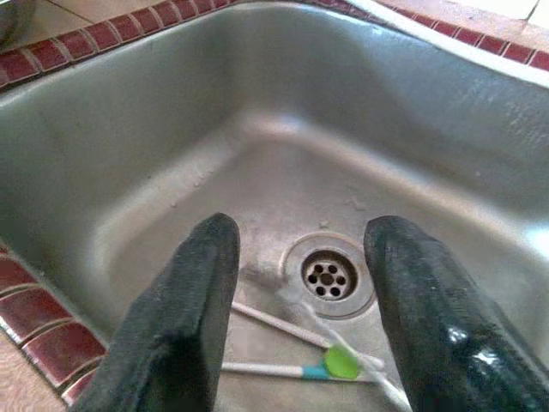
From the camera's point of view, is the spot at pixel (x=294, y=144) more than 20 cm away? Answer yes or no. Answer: Yes.
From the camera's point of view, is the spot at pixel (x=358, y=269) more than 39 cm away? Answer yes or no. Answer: No.
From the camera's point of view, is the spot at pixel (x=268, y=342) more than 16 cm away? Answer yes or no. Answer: Yes.
